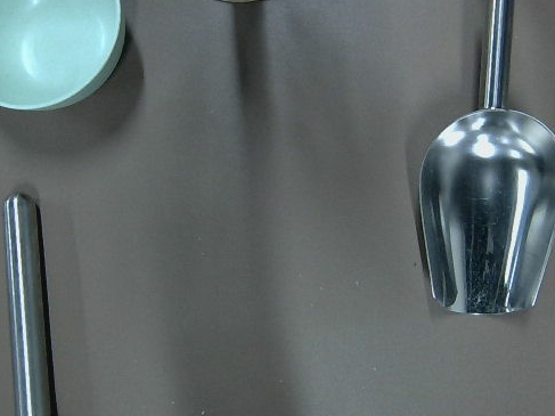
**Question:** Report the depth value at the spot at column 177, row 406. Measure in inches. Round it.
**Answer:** The distance from the camera to the spot at column 177, row 406 is 16 inches.

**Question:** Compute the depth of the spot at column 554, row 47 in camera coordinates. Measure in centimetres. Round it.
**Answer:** In camera coordinates, the spot at column 554, row 47 has a depth of 40 centimetres.

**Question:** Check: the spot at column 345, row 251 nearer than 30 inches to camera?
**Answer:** yes

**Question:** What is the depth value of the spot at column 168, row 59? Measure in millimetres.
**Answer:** The estimated depth of the spot at column 168, row 59 from the camera is 421 millimetres.

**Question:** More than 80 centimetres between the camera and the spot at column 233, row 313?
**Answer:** no

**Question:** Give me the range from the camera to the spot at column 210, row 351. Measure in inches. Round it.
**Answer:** The spot at column 210, row 351 sits 16 inches from the camera.

